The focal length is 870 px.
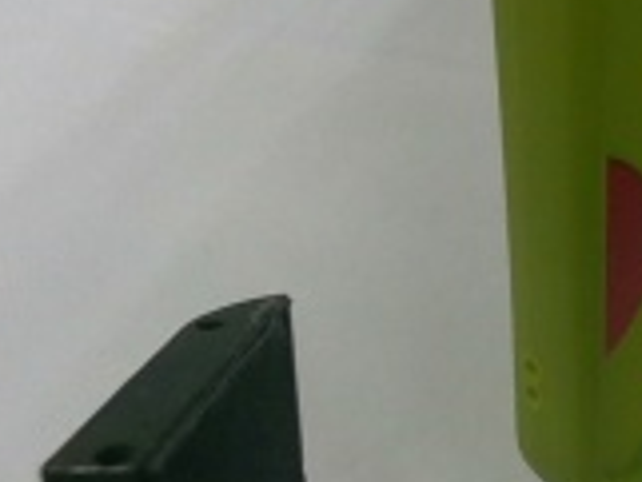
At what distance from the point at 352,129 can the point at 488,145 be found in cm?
3.8

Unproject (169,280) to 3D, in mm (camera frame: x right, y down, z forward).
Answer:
(-33, 10, 214)

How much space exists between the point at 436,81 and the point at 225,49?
0.223 feet

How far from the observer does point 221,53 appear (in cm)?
27.2

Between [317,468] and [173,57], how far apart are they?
149 mm

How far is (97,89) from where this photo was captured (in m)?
0.273

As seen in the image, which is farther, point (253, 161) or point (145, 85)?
point (145, 85)

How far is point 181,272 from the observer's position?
215 mm

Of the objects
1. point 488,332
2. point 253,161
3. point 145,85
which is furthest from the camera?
point 145,85

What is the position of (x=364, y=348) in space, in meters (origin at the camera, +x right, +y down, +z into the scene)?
(0.010, 0.023, 0.186)

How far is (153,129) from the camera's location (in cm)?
25.4

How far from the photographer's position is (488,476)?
15.9 cm

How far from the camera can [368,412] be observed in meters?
0.176

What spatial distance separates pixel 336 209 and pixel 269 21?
87 mm

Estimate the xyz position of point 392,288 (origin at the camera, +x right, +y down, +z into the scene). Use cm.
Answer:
(1.7, 1.1, 19.6)

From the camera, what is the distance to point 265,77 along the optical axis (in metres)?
0.259

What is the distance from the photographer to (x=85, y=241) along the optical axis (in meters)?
0.230

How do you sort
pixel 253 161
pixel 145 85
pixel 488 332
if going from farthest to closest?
1. pixel 145 85
2. pixel 253 161
3. pixel 488 332

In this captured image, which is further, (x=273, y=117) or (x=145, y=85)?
(x=145, y=85)

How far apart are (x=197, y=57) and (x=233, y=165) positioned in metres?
0.051

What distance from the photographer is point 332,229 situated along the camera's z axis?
0.213 meters

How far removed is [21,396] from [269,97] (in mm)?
102
